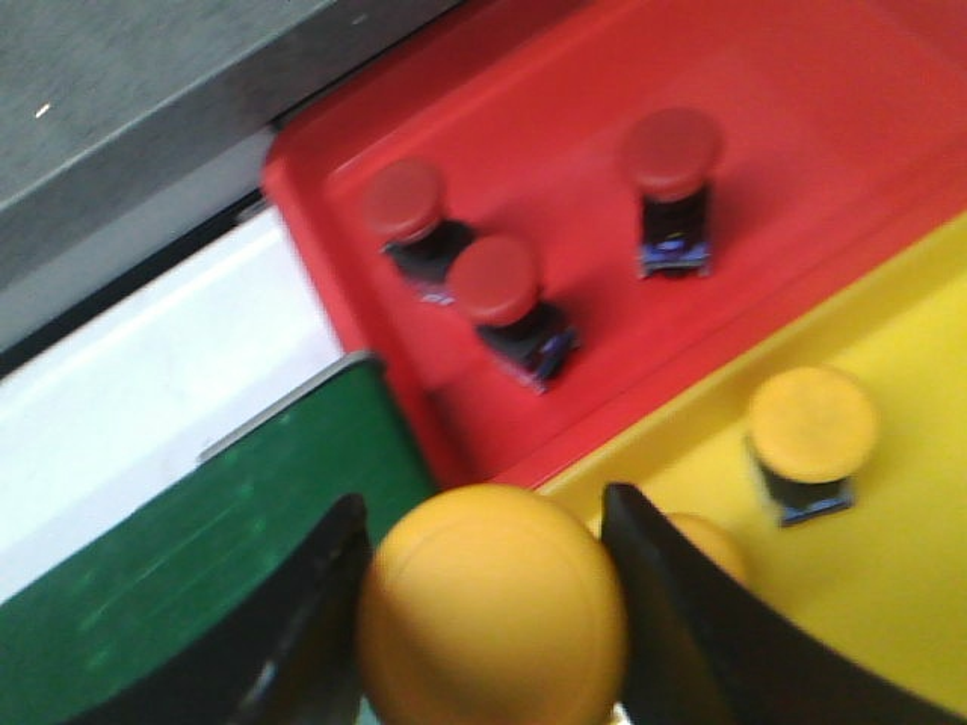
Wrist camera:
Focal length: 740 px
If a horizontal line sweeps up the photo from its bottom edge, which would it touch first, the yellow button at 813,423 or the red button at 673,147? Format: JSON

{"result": "the yellow button"}

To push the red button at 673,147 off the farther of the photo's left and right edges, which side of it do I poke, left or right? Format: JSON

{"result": "right"}

